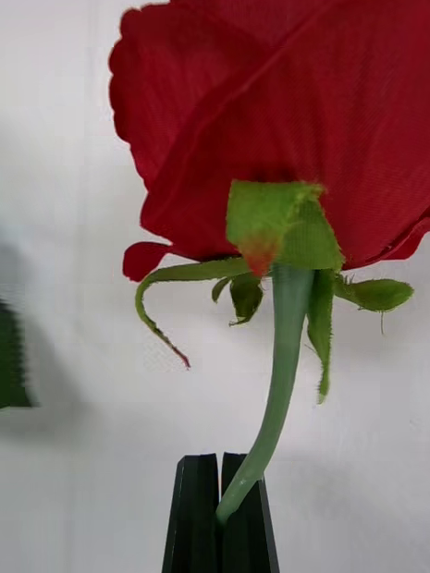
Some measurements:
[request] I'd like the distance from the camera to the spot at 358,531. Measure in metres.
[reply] It's roughly 0.161 metres from the lens.
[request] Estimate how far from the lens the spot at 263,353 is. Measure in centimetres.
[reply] I'd estimate 16.5 centimetres.
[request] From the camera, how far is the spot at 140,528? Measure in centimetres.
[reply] I'd say 18.5 centimetres.
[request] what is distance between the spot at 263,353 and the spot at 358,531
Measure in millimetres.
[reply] Just about 90 millimetres.
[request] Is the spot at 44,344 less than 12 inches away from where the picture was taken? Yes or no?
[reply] yes
